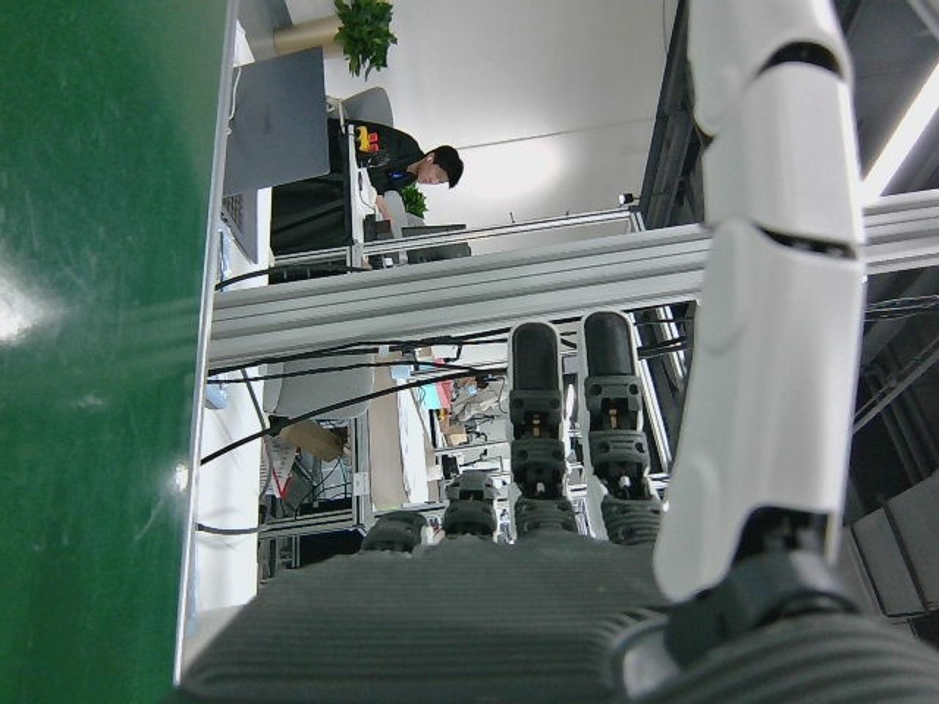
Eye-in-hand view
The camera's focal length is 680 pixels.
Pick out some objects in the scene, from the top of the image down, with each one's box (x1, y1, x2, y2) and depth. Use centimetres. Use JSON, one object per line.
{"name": "dark gray laptop", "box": [224, 48, 329, 195], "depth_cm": 123.8}
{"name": "silver aluminum beam", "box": [210, 191, 939, 368], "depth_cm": 56.5}

